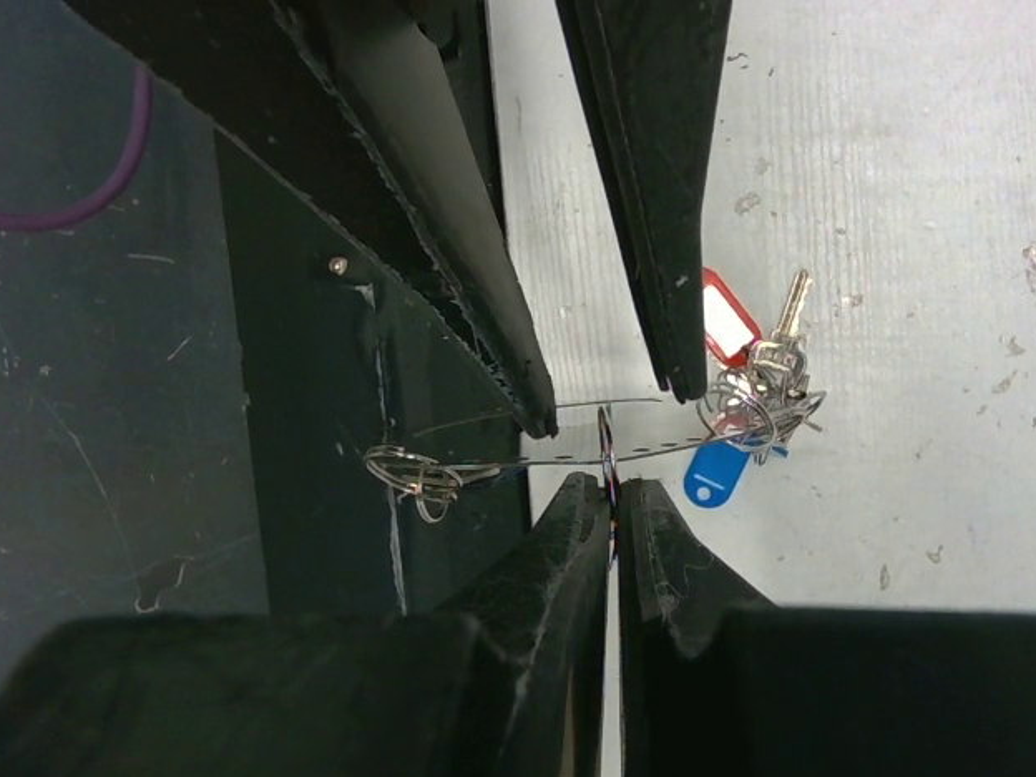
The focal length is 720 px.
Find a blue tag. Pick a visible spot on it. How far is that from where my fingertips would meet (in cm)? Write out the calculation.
Where the fingertips would meet: pixel (612, 485), depth ≈ 14.9 cm
Blue tag: pixel (718, 464), depth ≈ 32.2 cm
Ahead = object depth - fingertip depth = 32.2 - 14.9 = 17.3 cm
Right of the fingertips ≈ 4.3 cm
Down from the fingertips ≈ 1.2 cm
Total distance = sqrt(ahead^2 + right^2 + down^2) = sqrt(17.3^2 + 4.3^2 + 1.2^2) = 17.9 cm
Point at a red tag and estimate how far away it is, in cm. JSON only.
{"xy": [733, 331], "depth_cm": 31.7}
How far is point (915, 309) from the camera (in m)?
0.31
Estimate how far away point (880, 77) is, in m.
0.30
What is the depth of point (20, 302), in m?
0.36
